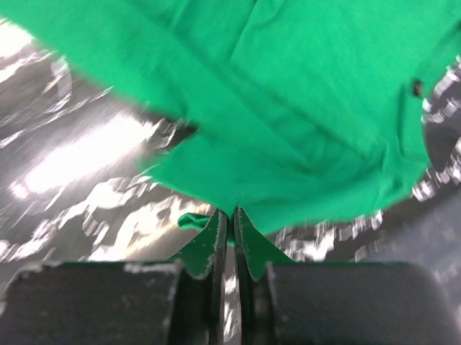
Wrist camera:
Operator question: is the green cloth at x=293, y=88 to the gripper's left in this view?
nope

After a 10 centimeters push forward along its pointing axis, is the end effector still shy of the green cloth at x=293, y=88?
yep

